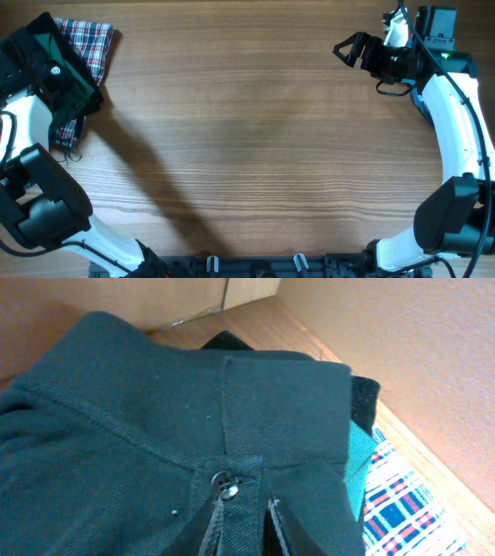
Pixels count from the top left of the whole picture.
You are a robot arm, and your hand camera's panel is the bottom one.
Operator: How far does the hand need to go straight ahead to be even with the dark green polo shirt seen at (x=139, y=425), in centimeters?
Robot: 7.5 cm.
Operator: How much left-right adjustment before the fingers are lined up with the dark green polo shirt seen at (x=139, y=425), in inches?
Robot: 2.8 in to the left.
